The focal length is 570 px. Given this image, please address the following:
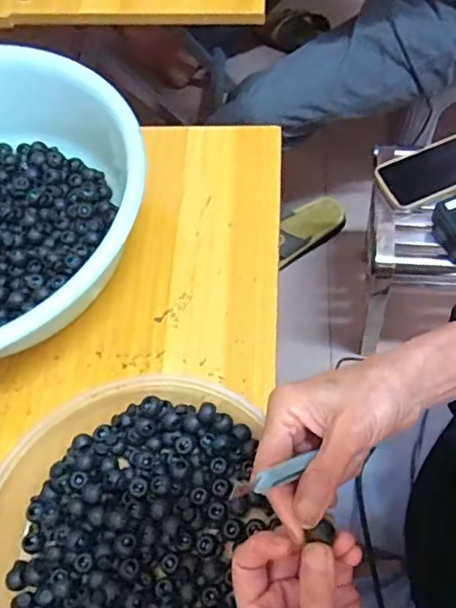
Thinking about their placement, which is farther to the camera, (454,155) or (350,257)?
(350,257)

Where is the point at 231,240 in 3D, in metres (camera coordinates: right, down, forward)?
(0.007, -0.060, 0.546)

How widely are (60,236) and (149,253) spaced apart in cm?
8.1

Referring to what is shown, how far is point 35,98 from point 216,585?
454 mm

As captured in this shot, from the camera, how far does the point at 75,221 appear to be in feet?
1.820

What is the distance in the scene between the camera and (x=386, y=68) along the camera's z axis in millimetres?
810

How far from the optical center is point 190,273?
0.536 meters

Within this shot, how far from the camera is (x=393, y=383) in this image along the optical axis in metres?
0.310

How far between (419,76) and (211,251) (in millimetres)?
497

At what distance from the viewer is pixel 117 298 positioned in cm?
53.2

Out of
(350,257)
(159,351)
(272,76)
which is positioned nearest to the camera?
(159,351)

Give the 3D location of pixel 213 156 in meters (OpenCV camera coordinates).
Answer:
(-0.011, -0.150, 0.588)

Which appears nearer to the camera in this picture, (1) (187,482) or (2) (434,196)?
(1) (187,482)

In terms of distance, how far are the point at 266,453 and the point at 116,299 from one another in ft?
0.855

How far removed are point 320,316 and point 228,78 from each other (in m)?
0.629

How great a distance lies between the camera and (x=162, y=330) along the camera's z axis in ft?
1.678

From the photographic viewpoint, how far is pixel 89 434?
468 millimetres

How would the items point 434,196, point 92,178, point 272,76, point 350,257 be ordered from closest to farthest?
point 92,178
point 434,196
point 272,76
point 350,257

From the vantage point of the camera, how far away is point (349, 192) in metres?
1.137

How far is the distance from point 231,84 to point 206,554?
1.138 metres

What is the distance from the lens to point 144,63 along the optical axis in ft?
4.289

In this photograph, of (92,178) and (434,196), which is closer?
(92,178)

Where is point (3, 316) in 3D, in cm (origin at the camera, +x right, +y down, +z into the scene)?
(-18.3, 1.1, 51.5)
